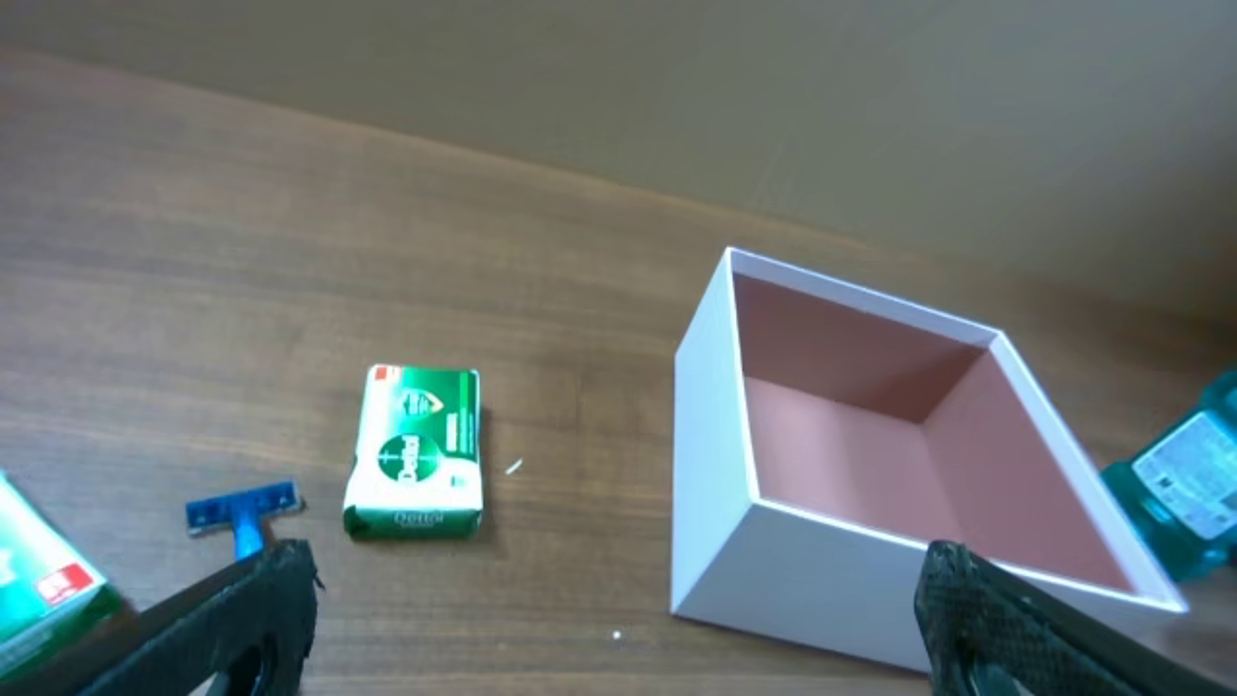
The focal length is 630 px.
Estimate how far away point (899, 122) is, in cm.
60.1
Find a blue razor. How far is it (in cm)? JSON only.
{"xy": [234, 511], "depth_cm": 25.5}
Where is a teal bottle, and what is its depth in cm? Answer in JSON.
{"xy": [1174, 484], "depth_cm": 39.7}
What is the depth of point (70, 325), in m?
0.315
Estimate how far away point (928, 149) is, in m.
0.624
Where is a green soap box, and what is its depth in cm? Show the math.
Position in the image: (414, 482)
Edge pixels: (356, 450), (478, 450)
Apparent size = 478 - 356 = 122 px
True size ~ 5.3 cm
Depth = focal length * true size / apparent size = 630 * 5.3 / 122 = 27.4 cm
